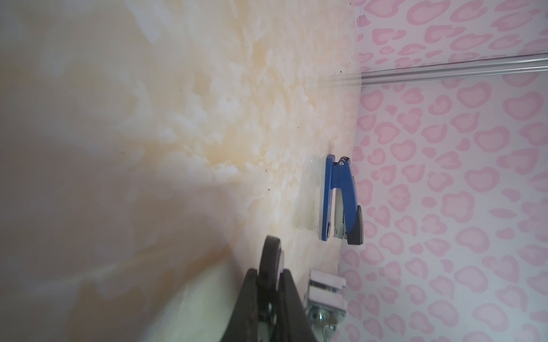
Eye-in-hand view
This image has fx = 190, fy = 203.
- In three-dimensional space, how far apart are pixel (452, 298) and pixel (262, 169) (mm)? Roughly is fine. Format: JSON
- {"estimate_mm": 824}
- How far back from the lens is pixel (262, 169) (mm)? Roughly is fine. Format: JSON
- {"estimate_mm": 134}
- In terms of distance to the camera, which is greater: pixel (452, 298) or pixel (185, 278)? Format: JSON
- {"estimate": "pixel (452, 298)"}
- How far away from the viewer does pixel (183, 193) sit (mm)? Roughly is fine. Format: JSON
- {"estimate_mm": 80}
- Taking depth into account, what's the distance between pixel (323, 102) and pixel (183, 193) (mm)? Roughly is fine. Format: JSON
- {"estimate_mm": 231}
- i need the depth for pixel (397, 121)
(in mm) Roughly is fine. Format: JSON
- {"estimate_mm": 657}
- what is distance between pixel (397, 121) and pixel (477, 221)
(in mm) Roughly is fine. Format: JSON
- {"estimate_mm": 356}
